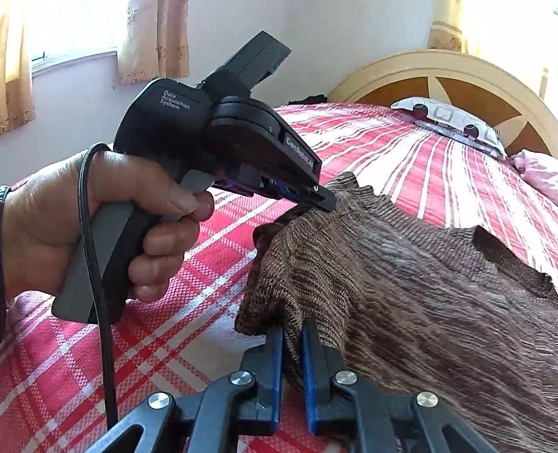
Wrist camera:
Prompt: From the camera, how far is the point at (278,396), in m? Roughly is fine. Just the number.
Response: 0.07

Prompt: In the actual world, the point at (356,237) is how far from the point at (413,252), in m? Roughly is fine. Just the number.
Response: 0.06

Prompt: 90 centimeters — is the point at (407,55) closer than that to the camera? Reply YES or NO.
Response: NO

